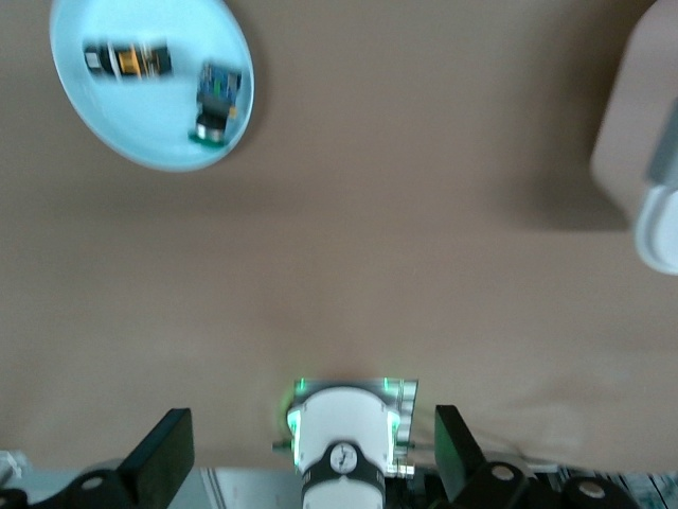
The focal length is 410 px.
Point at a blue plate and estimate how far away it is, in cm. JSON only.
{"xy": [142, 117], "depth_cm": 42.4}
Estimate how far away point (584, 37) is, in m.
0.383
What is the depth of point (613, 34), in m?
0.382
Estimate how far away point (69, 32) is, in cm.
37.7
